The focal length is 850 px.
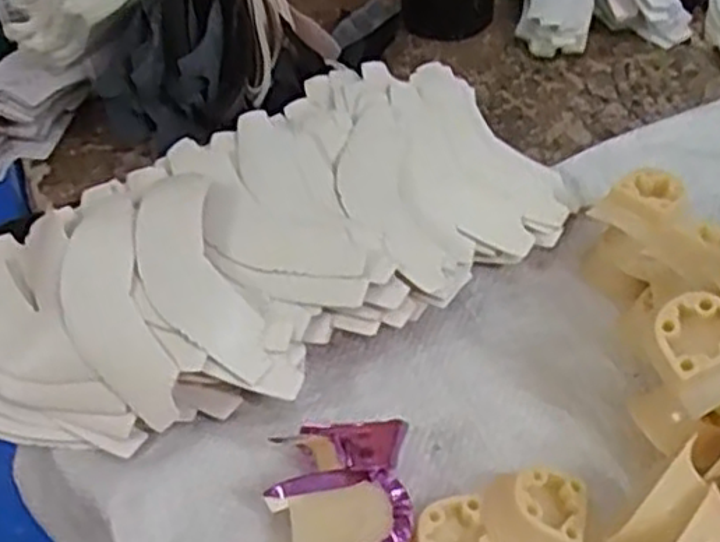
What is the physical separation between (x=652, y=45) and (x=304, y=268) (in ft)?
1.06

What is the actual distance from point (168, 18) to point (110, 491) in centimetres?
29.0

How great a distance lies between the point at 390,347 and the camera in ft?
1.33

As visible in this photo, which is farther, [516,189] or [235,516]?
[516,189]

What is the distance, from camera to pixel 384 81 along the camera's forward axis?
1.530ft

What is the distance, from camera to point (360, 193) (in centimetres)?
41.3

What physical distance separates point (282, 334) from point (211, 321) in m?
0.03

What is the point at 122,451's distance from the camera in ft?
1.22

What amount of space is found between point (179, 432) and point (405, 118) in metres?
0.20

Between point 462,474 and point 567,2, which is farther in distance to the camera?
point 567,2

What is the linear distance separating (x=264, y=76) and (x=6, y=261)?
19.3 centimetres

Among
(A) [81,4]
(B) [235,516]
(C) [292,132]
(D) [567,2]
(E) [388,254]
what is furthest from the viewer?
(D) [567,2]

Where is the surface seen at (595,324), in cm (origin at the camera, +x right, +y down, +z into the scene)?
(11.4, 2.6, 41.3)

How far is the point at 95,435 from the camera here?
374 millimetres

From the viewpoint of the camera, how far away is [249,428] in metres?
0.38

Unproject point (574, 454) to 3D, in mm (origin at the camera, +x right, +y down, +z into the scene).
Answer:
(91, 78, 363)

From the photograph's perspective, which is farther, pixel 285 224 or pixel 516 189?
pixel 516 189

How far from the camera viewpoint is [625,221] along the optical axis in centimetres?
41.4

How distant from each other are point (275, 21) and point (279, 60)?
2.3cm

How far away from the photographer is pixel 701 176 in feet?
1.56

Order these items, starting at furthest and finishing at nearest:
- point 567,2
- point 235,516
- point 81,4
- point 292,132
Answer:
point 567,2
point 81,4
point 292,132
point 235,516

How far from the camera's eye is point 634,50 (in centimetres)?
56.4

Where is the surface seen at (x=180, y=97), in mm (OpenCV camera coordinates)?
(-104, -101, 493)
